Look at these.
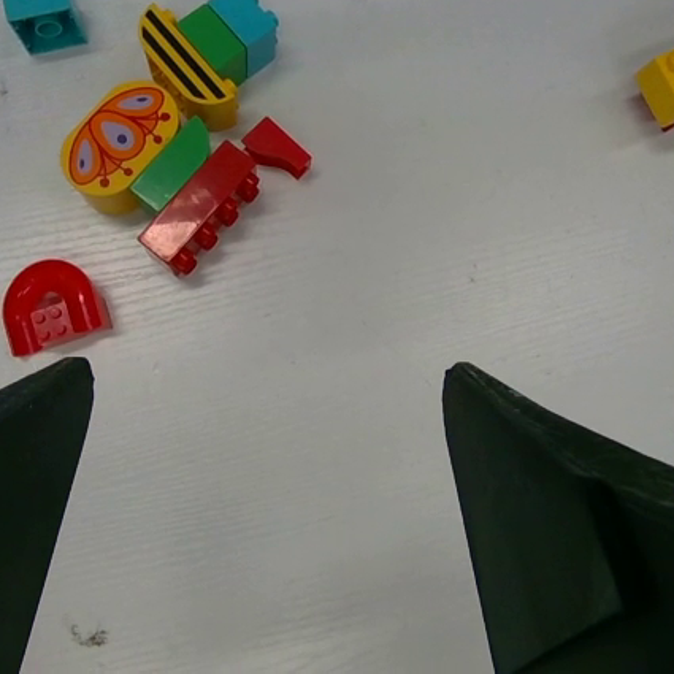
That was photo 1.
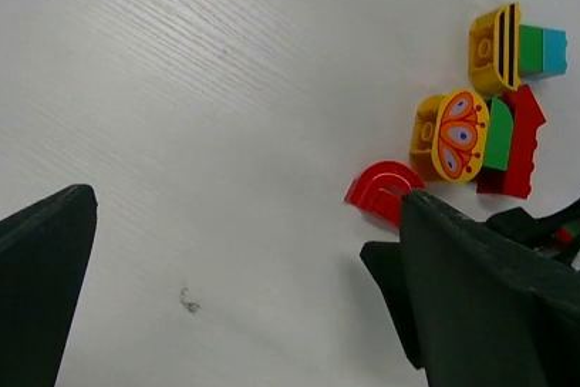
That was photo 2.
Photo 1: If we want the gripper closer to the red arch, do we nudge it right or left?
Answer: left
